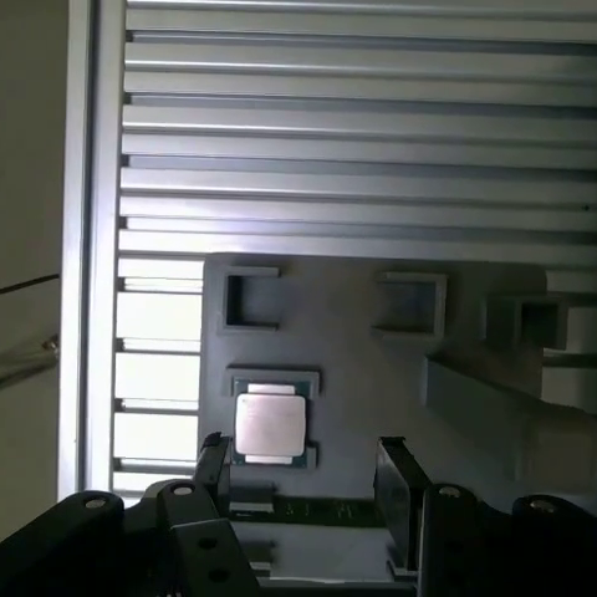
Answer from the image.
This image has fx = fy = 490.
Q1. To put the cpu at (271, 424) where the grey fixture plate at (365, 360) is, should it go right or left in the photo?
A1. right

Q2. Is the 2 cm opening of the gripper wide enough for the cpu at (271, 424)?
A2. no

